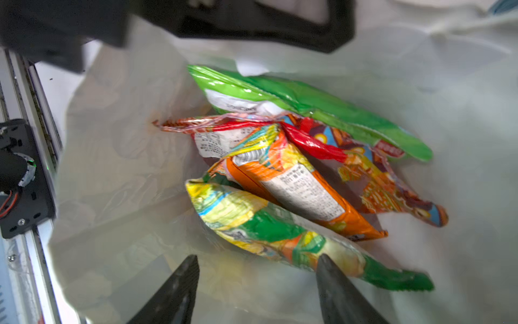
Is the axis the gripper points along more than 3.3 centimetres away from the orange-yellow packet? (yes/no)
No

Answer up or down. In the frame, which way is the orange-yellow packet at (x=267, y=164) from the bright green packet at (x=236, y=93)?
Down

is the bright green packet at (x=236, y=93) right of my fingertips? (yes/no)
No

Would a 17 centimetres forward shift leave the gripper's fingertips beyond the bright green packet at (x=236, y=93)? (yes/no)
Yes

